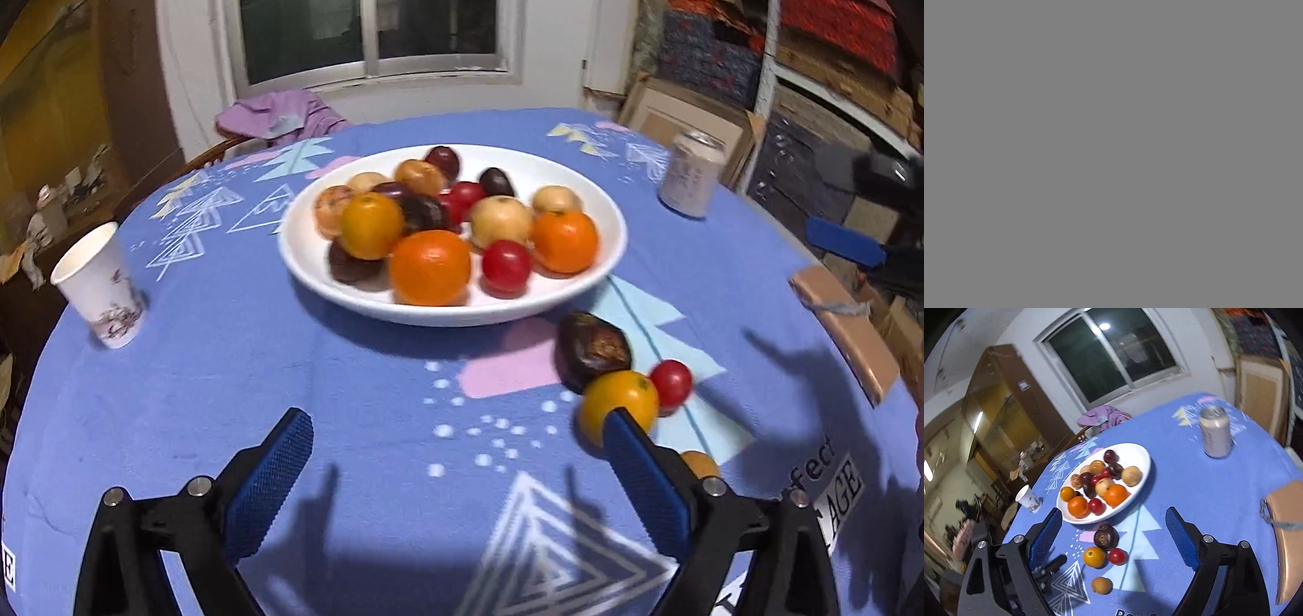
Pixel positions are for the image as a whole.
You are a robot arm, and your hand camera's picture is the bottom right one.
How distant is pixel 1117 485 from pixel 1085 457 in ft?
1.065

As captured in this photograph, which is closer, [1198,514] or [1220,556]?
[1220,556]

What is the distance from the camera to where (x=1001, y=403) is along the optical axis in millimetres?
1021

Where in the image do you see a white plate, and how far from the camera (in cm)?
(1142, 455), 33.4 cm

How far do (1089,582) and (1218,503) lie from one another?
9.66 inches

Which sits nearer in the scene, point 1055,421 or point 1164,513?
point 1164,513

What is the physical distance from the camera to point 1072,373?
51.14 inches

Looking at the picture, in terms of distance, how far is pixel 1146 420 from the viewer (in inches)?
20.37

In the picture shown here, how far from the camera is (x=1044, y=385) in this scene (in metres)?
1.254

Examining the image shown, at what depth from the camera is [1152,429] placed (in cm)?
45.4

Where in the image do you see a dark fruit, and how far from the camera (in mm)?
(1106, 537), 225 mm

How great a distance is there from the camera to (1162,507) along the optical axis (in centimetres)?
23.8

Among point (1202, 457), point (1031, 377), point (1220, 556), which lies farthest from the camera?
point (1031, 377)

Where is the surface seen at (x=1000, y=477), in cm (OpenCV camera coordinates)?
(-155.4, 10.3, 154.0)

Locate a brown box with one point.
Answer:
(1286, 535)

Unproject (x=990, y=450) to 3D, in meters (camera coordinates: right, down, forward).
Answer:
(-1.718, -0.270, 1.474)

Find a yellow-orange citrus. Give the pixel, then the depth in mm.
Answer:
(1094, 556), 194 mm

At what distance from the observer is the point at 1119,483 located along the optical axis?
0.338m

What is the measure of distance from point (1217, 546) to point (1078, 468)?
0.422 metres

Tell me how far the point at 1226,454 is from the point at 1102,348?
1.473 meters

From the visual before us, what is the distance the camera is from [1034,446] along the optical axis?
5.446 feet

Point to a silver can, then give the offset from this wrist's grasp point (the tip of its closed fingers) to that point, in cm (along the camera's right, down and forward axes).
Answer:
(1216, 432), offset (17.8, -10.1, 7.5)

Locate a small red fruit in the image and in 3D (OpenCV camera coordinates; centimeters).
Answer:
[1118, 556], at (0.5, 12.6, 18.8)
